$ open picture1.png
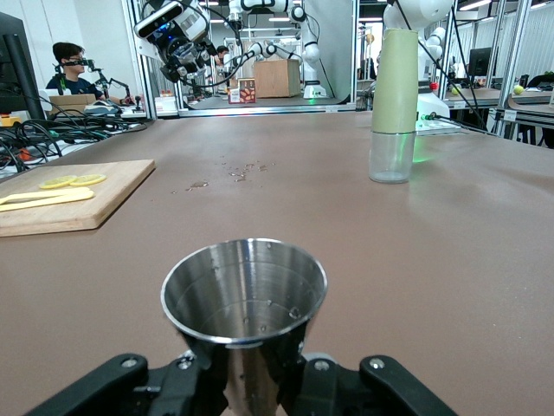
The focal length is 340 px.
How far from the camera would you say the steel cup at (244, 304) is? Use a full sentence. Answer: Looking through the camera, the steel cup at (244, 304) is about 13.0 cm away.
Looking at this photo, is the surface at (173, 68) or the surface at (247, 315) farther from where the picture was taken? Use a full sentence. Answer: When the surface at (173, 68) and the surface at (247, 315) are compared by camera distance, the farther is the surface at (173, 68).
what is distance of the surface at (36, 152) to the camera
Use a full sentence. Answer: The camera's distance to the surface at (36, 152) comes out to 89.2 cm.
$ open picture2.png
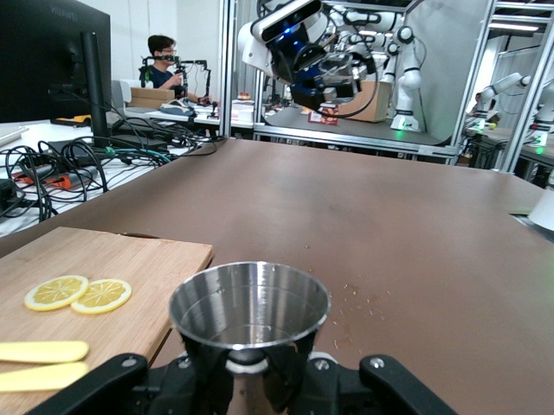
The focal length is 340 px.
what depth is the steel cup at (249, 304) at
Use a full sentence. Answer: The photo places the steel cup at (249, 304) at a depth of 13.7 cm.
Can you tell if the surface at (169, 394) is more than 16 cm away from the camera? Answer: Nope.
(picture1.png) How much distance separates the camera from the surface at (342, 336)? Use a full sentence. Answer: Along the camera's viewing axis, the surface at (342, 336) is 23.8 cm out.
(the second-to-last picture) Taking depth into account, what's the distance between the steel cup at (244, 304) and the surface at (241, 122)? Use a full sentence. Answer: The steel cup at (244, 304) and the surface at (241, 122) sit about 142.8 cm from each other.
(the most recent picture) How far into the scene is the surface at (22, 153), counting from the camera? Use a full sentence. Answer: The photo places the surface at (22, 153) at a depth of 71.7 cm.
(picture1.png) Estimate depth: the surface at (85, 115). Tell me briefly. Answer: The depth of the surface at (85, 115) is 140.2 cm.
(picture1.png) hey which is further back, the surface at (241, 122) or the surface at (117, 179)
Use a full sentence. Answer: Between the surface at (241, 122) and the surface at (117, 179), the more distant from the lens is the surface at (241, 122).
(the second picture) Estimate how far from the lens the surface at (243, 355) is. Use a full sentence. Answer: From the lens, the surface at (243, 355) is about 8.9 cm away.
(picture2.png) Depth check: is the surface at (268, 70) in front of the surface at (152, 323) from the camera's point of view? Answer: Nope.
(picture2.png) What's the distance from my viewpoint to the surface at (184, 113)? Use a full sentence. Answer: The z-distance from the camera to the surface at (184, 113) is 212.8 cm.
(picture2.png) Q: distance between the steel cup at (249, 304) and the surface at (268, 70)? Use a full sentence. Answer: A straight line from the steel cup at (249, 304) to the surface at (268, 70) would be 53.0 cm long.
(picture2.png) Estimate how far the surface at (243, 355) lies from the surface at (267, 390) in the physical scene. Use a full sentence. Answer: Between the surface at (267, 390) and the surface at (243, 355), the distance is 1.2 cm.
